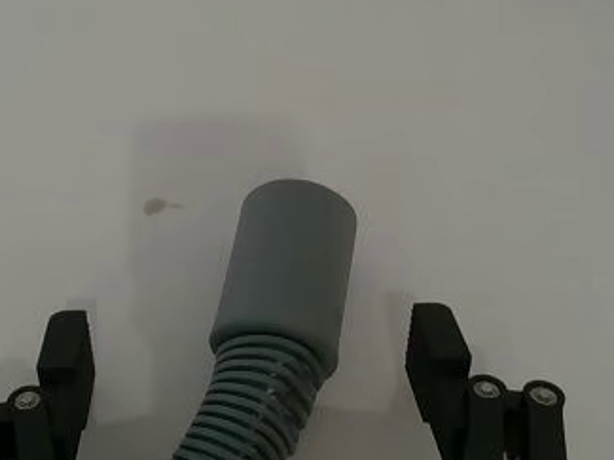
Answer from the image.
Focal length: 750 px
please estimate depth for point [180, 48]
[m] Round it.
0.24

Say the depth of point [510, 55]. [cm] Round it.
26

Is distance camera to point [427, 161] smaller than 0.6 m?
Yes.

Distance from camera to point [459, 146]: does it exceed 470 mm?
No.

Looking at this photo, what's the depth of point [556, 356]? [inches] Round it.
8

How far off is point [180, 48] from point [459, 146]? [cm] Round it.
9

